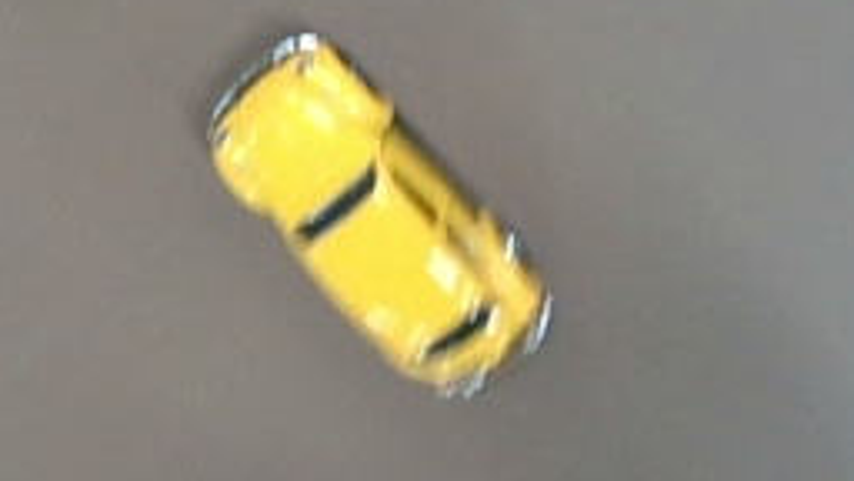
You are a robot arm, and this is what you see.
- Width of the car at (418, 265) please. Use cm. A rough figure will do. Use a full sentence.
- A gripper closing on the car at (418, 265) needs an opening of about 5 centimetres.
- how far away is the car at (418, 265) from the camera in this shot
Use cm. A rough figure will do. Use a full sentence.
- Along the camera's viewing axis, the car at (418, 265) is 35 centimetres out.
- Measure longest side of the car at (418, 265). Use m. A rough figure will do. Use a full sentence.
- Lengthwise, the car at (418, 265) comes in at around 0.11 metres.
